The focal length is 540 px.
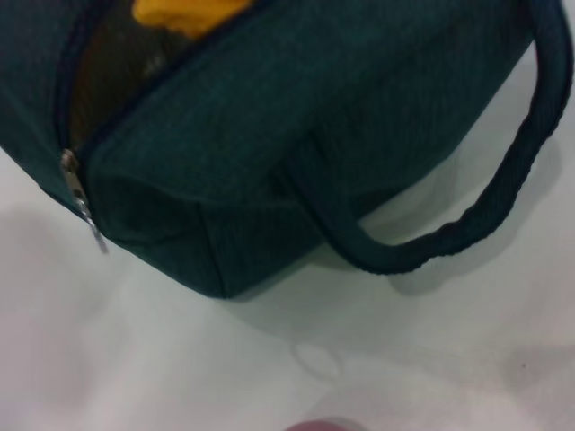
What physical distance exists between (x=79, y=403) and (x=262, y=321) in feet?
0.38

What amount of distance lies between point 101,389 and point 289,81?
235mm

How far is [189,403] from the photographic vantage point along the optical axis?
307 millimetres

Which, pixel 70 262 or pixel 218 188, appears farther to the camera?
pixel 70 262

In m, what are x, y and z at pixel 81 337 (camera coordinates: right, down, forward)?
(-0.134, 0.076, 0.346)

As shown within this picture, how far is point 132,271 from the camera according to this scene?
0.37 meters

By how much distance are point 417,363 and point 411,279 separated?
4.9 cm

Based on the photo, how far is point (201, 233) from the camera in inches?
10.66

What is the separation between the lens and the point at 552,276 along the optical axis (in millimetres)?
299

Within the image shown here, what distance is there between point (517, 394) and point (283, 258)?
0.14 meters

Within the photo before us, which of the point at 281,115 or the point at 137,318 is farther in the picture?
the point at 137,318

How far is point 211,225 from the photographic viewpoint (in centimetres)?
26.9

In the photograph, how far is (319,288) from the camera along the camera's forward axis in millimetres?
329

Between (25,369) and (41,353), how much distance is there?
13mm

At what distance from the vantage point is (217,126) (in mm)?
180

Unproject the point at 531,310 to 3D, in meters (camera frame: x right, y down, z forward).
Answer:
(0.127, 0.050, 0.293)

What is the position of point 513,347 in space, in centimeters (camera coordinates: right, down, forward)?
(11.4, 6.8, 28.4)

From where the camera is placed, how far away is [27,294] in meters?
0.37

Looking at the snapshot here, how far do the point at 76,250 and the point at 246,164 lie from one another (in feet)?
0.81

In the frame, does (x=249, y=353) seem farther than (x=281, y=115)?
Yes

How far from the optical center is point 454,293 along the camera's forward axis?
30.7cm
